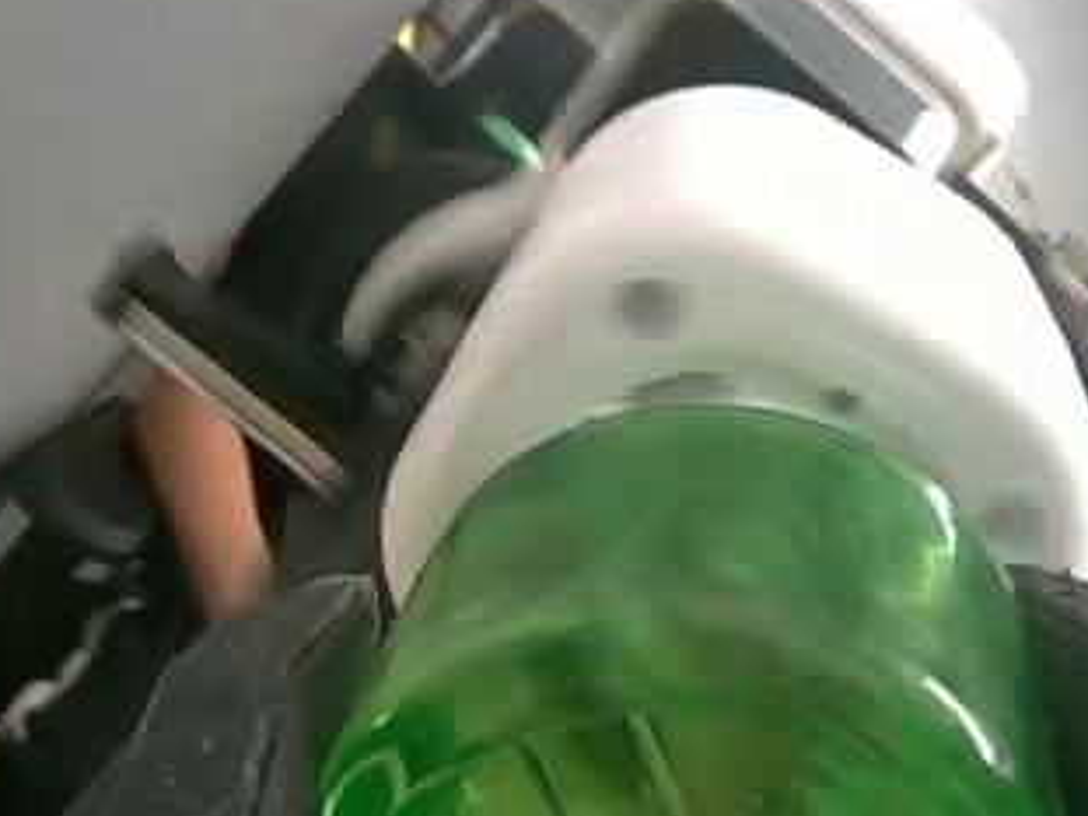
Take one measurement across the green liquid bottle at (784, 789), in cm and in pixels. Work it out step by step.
True span ≈ 4.0 cm
Endpoints: (327, 789), (1054, 789)
Span in pixels = 1054 − 327 = 727 px
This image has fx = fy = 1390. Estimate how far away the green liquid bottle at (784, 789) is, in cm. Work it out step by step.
Depth = focal length × true span / span in pixels = 1390 × 4.0 / 727 = 7.6 cm
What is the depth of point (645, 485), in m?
0.087
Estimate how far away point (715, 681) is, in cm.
7.3
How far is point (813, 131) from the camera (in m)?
0.122
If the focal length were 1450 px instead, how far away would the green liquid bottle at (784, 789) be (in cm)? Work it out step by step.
Depth = focal length × true span / span in pixels = 1450 × 4.0 / 727 = 8.0 cm
